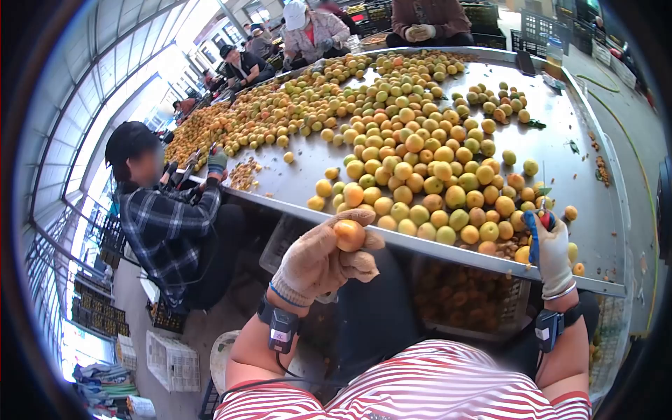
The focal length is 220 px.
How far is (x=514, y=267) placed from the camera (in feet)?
0.966

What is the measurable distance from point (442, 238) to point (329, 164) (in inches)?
17.24

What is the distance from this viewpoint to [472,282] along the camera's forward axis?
0.552 meters

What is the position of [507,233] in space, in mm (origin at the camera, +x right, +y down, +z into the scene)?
(325, 46, 344)

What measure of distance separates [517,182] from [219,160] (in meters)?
0.943

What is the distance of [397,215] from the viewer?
0.469 metres

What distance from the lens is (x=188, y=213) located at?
1.776 ft

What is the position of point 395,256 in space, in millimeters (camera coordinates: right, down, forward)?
(101, 95, 434)

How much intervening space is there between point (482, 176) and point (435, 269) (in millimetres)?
348

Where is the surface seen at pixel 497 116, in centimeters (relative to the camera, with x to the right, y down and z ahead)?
(45.5, -28.8, 48.7)

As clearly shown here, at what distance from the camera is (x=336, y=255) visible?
0.905 ft

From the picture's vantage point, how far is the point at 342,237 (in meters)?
0.237

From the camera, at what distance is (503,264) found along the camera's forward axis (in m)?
0.308

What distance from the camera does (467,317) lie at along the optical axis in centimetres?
47.9

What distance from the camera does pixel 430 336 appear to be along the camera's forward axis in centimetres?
37.0

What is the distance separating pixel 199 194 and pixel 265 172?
1.055 ft

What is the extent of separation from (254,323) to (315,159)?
568mm
